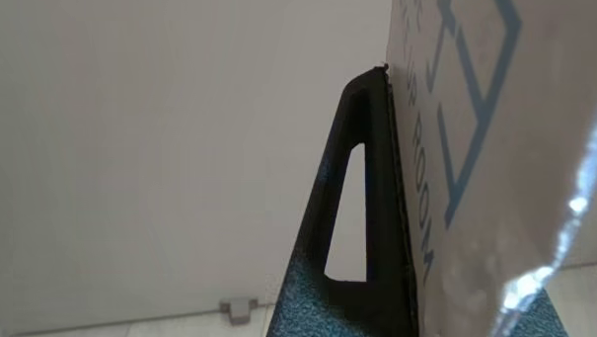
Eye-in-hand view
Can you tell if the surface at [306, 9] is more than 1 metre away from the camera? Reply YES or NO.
NO

